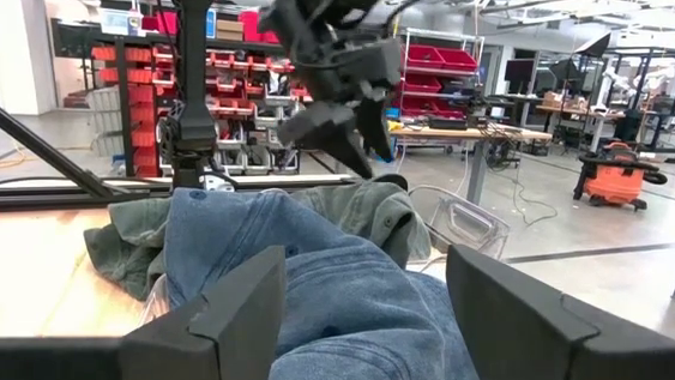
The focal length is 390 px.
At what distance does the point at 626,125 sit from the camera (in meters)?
5.13

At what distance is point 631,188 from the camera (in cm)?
379.7

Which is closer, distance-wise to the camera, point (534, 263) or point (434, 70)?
point (534, 263)

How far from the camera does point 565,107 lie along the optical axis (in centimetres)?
507.7

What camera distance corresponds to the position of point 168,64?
2708 mm

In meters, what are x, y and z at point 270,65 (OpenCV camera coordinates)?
(-0.414, -0.765, 2.373)

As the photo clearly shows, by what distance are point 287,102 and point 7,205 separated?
1851mm

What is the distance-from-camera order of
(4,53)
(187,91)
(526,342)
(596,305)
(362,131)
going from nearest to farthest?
(526,342)
(362,131)
(187,91)
(596,305)
(4,53)

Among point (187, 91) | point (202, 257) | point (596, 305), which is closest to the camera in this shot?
point (202, 257)

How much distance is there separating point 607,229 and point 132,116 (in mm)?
3893

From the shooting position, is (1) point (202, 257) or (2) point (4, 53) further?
(2) point (4, 53)

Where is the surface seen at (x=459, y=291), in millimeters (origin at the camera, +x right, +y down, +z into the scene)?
(30, 25, 96)

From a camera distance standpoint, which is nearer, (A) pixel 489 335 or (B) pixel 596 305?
(A) pixel 489 335

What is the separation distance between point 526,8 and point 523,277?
20.703ft

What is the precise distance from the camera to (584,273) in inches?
99.02

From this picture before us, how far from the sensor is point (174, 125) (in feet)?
2.15

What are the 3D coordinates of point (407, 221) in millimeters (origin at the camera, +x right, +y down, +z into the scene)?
(71, 32, 399)

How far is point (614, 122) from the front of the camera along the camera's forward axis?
17.038ft

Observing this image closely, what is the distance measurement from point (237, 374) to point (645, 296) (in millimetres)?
2946

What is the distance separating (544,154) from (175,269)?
6.12 m

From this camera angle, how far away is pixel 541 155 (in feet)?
18.24

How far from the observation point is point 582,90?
17.128ft
